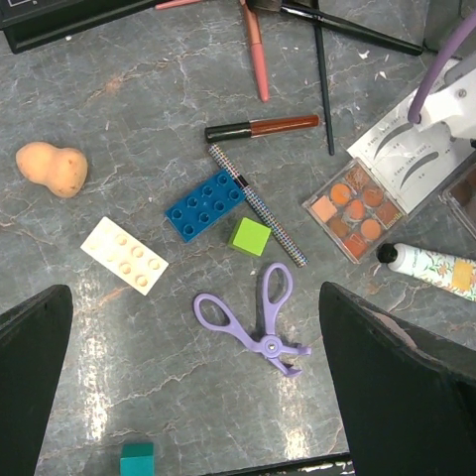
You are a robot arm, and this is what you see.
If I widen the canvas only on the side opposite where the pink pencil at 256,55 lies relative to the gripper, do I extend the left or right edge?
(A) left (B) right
(A)

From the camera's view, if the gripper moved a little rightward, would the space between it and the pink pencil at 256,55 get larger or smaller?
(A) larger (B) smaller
(B)

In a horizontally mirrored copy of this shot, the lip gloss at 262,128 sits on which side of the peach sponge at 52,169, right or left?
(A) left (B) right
(A)

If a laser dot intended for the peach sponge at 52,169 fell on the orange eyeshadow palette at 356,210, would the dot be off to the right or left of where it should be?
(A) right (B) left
(A)

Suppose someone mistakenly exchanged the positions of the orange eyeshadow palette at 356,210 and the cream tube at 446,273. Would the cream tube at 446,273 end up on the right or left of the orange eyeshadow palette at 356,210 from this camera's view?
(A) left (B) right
(A)

